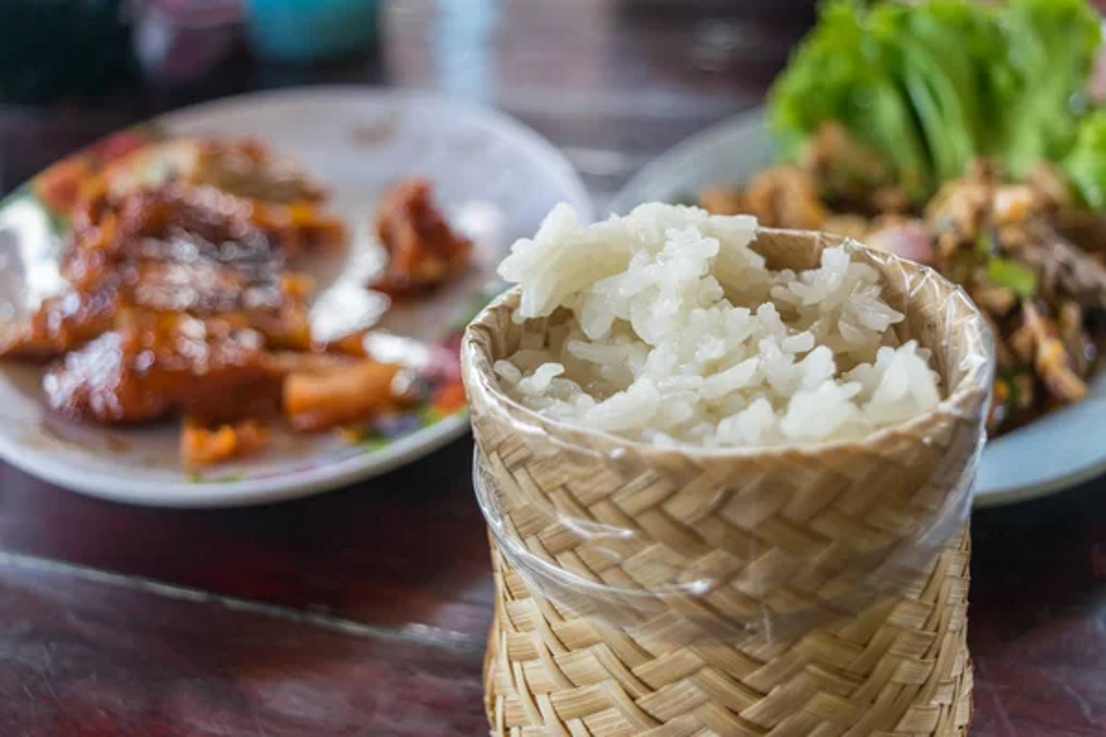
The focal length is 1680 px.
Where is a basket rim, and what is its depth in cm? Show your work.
Location: (800, 448)
Opposite edges: (469, 389), (992, 382)
Span in the image = sqrt((992 - 469)^2 + (389 - 382)^2) = 523 px
True span: about 9.8 cm
Depth = focal length * true span / span in the image = 1680 * 9.8 / 523 = 31.5 cm
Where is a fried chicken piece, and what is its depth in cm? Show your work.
Location: (166, 373)
Opposite edges: (43, 380), (275, 367)
Span in the image = sqrt((275 - 43)^2 + (380 - 367)^2) = 232 px
True span: about 7.7 cm
Depth = focal length * true span / span in the image = 1680 * 7.7 / 232 = 55.8 cm
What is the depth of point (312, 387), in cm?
54.7
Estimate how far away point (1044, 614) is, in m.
0.44
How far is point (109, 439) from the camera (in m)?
0.55
